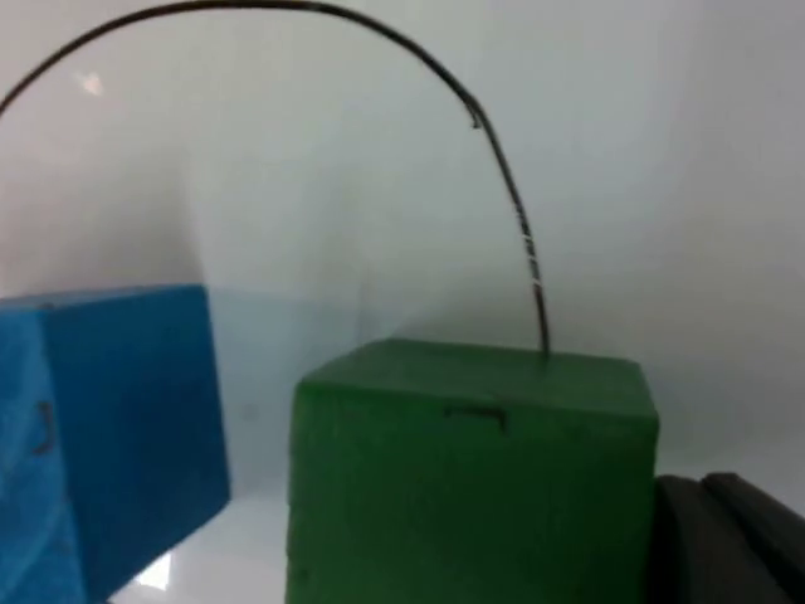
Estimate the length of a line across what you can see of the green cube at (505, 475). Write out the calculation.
Physical span ≈ 4.7 cm
Endpoints: (292, 470), (652, 479)
Span in the image = √((652 − 292)² + (479 − 470)²) = 360 px
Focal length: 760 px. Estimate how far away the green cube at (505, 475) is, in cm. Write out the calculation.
Depth = focal length × physical span ÷ span in the image = 760 × 4.7 ÷ 360 = 9.9 cm
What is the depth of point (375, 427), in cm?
10.3
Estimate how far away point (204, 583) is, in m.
0.17
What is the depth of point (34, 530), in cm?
12.0
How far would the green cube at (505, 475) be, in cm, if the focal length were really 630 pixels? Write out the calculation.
Depth = focal length × physical span ÷ span in the image = 630 × 4.7 ÷ 360 = 8.2 cm
